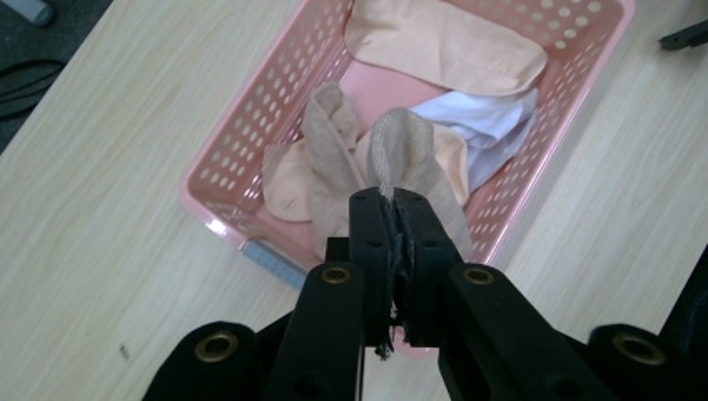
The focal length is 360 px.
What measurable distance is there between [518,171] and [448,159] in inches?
2.17

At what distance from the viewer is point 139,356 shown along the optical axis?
0.324 metres

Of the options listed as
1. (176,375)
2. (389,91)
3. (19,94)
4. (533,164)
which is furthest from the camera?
(19,94)

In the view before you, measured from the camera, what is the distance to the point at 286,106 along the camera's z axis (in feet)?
1.061

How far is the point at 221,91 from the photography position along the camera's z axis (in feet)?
1.143

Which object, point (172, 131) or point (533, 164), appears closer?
point (533, 164)

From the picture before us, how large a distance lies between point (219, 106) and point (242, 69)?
0.042 m

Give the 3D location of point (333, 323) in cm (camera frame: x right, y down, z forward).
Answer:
(-0.4, 2.0, 6.0)

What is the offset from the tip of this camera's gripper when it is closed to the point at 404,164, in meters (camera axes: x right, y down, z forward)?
(0.013, -0.024, 0.048)

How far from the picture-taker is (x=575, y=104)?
24.3 centimetres

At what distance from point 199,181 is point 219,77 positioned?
0.135 metres

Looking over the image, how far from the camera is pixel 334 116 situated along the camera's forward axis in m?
0.309

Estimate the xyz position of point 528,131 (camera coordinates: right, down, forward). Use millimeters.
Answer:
(144, -58, 298)

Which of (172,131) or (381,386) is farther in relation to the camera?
(172,131)

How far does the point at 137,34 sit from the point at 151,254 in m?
0.221

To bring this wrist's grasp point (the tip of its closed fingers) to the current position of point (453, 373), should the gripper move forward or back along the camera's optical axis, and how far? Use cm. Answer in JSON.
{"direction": "back", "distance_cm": 4.0}

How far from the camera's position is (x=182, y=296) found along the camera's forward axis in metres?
0.328

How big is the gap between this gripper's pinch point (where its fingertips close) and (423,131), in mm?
62

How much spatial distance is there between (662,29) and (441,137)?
241mm

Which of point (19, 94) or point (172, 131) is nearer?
point (172, 131)

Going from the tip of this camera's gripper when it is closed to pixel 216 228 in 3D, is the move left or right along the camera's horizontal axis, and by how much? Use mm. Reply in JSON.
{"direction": "left", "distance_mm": 104}

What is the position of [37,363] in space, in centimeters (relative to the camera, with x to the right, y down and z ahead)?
(-28.9, 14.9, 33.0)

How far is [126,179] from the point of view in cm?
34.3

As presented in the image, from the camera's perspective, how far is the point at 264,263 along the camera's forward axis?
24.3 cm

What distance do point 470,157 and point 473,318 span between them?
26.7cm

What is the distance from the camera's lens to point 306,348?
2.16 inches

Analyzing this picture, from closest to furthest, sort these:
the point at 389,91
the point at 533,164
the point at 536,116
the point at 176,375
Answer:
the point at 176,375, the point at 533,164, the point at 536,116, the point at 389,91
